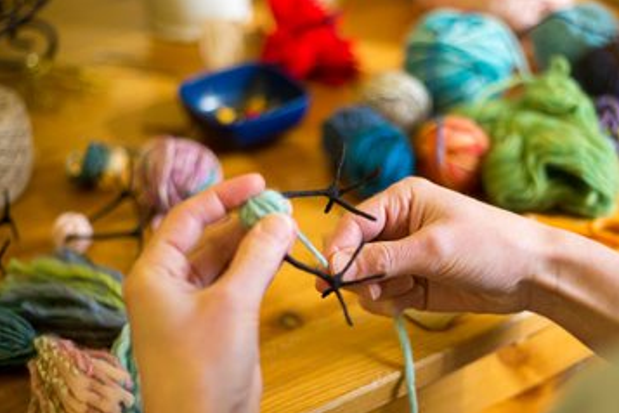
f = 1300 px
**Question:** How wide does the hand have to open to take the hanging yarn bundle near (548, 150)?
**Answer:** Probably around 0.113m.

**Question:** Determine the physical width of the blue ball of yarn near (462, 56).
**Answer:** 0.100m

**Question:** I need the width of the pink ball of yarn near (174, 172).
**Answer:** Something like 0.064m.

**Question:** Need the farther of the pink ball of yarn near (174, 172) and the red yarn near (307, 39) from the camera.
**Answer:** The red yarn is more distant.

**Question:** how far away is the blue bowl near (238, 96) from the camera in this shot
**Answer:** 1.111m.

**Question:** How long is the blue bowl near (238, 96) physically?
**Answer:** It's 0.105m long.

